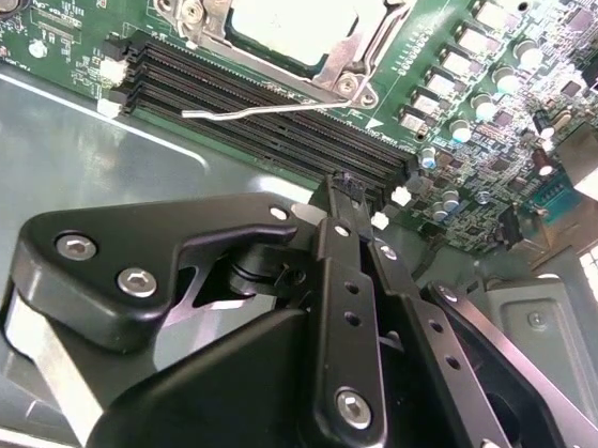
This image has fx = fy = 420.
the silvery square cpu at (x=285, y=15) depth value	6 in.
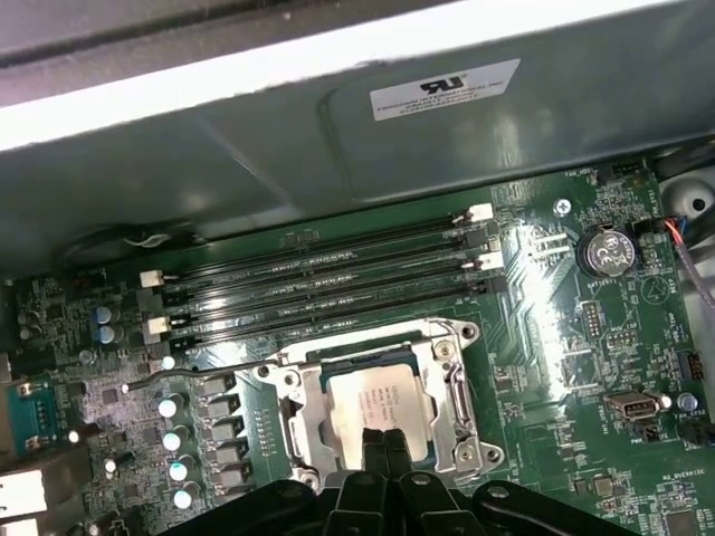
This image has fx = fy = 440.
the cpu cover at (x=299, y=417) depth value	7 in.
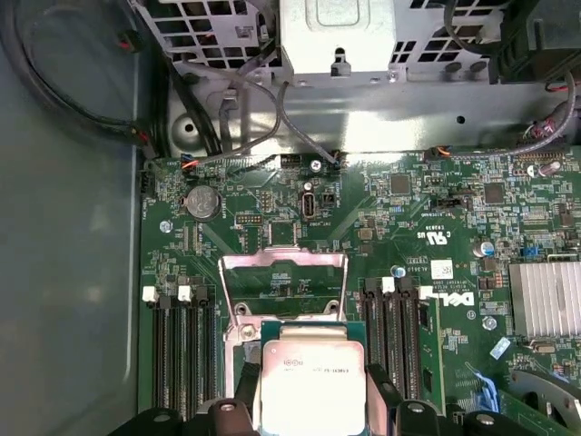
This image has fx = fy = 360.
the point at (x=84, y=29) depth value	7 in.
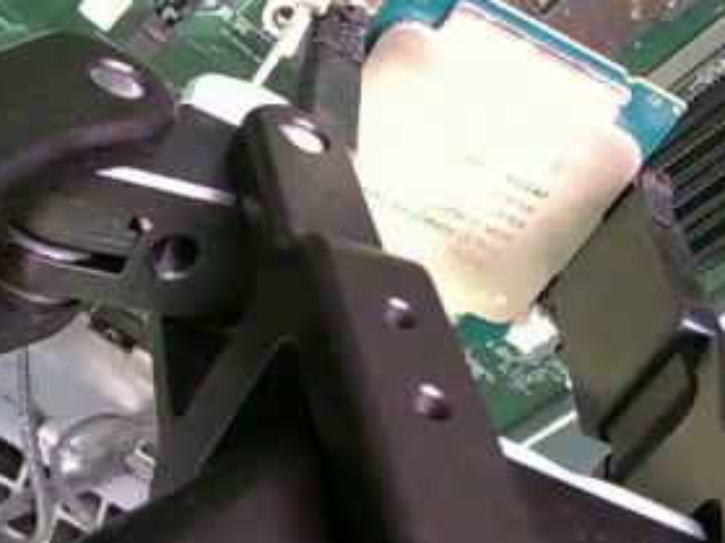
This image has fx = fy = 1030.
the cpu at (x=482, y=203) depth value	6 in.
